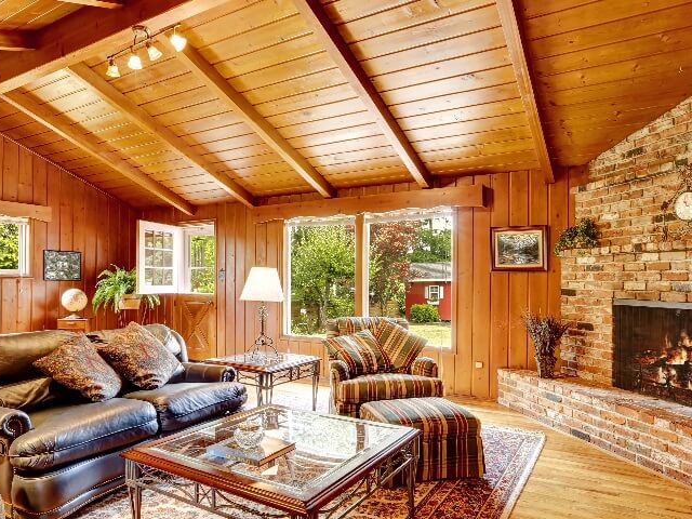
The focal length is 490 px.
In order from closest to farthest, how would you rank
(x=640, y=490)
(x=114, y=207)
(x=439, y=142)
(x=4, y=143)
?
(x=640, y=490) < (x=439, y=142) < (x=4, y=143) < (x=114, y=207)

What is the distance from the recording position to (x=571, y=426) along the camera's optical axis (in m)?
3.62

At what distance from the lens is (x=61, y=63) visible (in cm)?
382

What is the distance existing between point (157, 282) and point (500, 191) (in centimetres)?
454

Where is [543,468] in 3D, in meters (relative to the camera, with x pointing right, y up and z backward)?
(1.26, -1.34, -3.03)

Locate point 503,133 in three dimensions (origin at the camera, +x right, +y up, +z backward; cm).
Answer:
(133, 106, -403)

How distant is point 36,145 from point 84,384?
437cm

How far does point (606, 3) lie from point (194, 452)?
3223mm

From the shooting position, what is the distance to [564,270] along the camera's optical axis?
424 cm

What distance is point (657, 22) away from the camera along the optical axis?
2.76 m

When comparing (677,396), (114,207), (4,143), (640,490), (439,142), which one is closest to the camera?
(640,490)

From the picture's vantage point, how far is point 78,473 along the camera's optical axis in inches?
101

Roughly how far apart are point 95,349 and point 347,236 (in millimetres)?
3133

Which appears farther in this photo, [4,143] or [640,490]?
[4,143]

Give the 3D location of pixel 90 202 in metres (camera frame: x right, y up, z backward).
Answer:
(-3.42, 0.77, -6.96)

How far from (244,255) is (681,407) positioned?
4.93 m

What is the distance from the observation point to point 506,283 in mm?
4601

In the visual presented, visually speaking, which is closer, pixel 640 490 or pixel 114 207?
pixel 640 490

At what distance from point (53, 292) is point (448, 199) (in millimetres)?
5126

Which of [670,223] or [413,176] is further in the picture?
[413,176]

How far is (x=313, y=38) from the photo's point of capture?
348 cm

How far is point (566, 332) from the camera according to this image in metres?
4.14

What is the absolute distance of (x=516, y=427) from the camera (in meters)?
3.81
